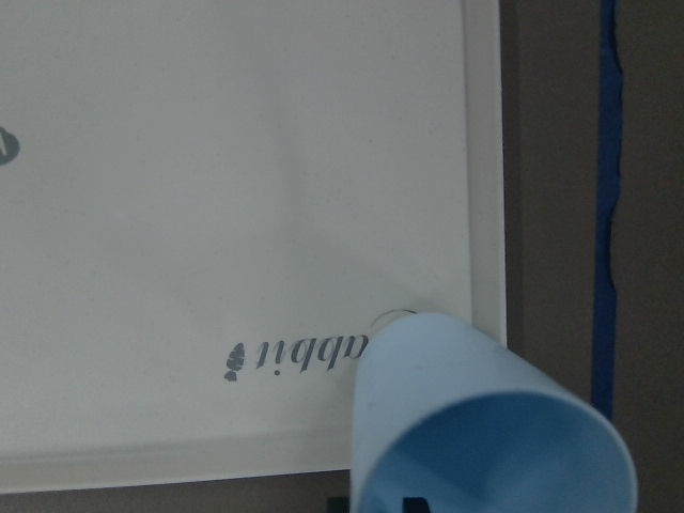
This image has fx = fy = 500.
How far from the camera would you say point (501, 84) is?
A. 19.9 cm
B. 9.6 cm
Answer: A
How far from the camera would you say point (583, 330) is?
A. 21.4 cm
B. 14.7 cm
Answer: A
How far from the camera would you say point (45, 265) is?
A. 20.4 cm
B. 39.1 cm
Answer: A
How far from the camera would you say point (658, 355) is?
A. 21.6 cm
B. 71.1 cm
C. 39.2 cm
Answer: A
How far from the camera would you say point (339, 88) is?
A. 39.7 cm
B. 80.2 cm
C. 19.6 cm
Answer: C
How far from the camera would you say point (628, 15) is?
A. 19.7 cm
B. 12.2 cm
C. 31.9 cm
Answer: A
